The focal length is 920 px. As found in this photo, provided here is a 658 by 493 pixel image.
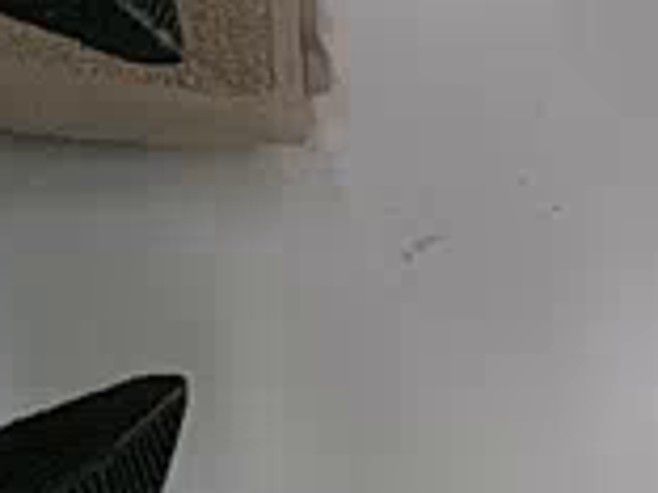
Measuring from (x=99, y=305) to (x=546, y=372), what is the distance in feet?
0.420

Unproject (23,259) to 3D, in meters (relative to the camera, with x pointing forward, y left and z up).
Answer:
(0.249, 0.074, -0.003)

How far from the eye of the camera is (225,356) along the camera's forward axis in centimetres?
25.3

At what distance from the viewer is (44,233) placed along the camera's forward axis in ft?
0.826

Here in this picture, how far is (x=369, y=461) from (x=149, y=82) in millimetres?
118

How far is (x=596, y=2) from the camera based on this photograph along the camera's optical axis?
32.8 cm

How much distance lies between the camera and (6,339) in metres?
0.241

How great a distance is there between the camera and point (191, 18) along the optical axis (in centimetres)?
27.6

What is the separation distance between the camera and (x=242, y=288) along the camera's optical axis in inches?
10.25

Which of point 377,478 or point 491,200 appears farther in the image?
point 491,200

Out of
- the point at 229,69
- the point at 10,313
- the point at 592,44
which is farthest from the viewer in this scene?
the point at 592,44

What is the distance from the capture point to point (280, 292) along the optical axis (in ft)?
0.861

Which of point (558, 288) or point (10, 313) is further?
point (558, 288)

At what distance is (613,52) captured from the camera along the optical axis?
1.059 ft

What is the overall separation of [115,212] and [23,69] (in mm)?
43

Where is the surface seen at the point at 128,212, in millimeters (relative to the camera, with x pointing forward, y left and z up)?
(259, 51, 9)

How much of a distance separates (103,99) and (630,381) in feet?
0.577

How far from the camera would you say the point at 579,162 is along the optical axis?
0.995 ft

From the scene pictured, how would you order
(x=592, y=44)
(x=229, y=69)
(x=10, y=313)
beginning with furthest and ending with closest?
(x=592, y=44)
(x=229, y=69)
(x=10, y=313)

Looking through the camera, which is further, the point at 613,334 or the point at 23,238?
the point at 613,334

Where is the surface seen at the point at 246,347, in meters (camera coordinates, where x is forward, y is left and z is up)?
(0.255, 0.020, -0.027)

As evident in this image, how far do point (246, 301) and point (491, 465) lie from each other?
8.3cm

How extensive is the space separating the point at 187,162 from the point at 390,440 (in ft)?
0.314
